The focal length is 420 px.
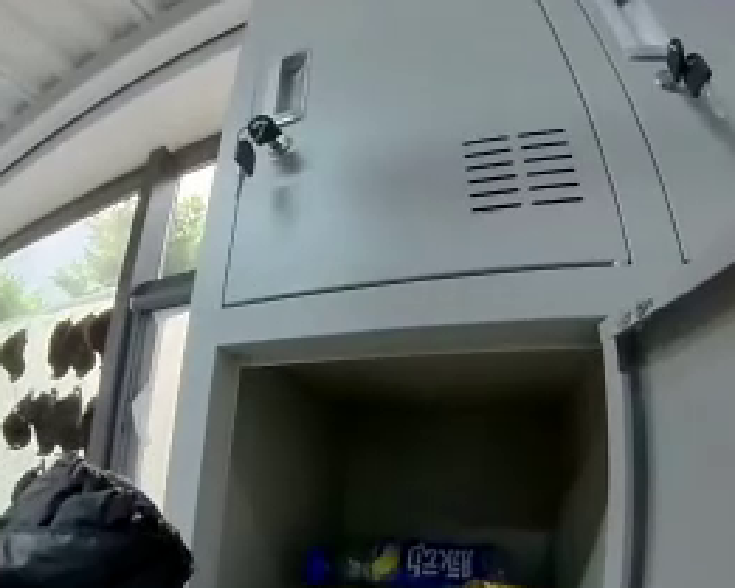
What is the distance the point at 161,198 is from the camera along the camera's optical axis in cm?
159.2

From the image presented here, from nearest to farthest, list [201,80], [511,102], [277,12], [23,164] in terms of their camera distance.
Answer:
[511,102] → [277,12] → [201,80] → [23,164]

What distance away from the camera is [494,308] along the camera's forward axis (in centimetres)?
24.8

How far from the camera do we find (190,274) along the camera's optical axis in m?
1.347

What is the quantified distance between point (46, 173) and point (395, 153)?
6.805 feet

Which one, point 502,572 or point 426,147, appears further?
point 502,572

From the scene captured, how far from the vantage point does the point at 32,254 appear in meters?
1.914

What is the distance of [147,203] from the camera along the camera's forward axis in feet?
5.028

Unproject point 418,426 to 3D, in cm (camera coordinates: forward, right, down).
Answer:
(61.1, 7.9, 19.0)

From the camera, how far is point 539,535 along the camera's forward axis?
495 mm

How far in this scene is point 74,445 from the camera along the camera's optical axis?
1.254 m

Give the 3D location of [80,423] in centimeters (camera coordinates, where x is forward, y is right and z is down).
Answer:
(129.1, -106.3, 44.6)

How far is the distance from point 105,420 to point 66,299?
798mm

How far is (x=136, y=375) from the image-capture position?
1.257 metres

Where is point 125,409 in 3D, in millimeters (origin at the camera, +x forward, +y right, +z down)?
(1198, -786, 354)

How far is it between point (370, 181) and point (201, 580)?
0.306 metres

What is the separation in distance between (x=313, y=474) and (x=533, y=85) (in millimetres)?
436

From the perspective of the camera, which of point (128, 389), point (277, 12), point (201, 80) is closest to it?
point (277, 12)

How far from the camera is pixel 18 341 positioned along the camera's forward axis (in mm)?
1634

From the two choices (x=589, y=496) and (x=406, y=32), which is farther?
(x=406, y=32)

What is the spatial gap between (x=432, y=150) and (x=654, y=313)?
180 mm

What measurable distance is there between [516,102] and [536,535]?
1.610 feet

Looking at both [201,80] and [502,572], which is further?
[201,80]
